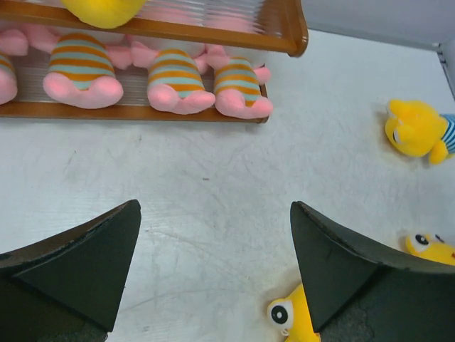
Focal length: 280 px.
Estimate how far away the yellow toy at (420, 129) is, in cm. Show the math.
Physical size ≈ 10.9 cm
Edges: (411, 155), (429, 105)
Apparent size = √((429 - 411)² + (155 - 105)²) = 53 px
Distance from the camera = focal length · physical size / apparent size = 280 · 10.9 / 53 = 57.6 cm
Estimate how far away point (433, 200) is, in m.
0.608
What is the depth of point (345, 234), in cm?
9.7
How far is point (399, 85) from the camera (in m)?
0.689
